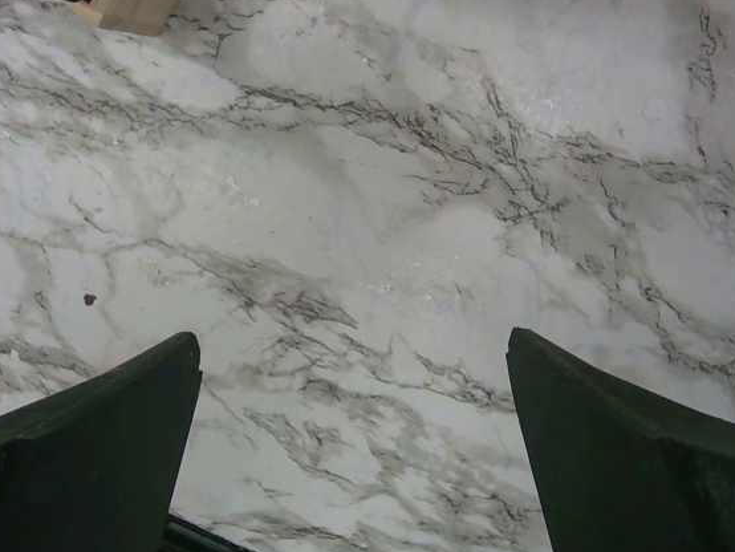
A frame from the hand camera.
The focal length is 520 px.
| viewer distance to the spot at pixel column 442, row 19 | 254 mm |
| viewer distance to the spot at pixel column 309, row 163 | 286 mm |
| viewer distance to the spot at pixel column 202, row 98 | 280 mm |
| viewer distance to the spot at pixel column 179, row 252 | 312 mm |
| viewer distance to the spot at pixel column 348, row 536 | 376 mm |
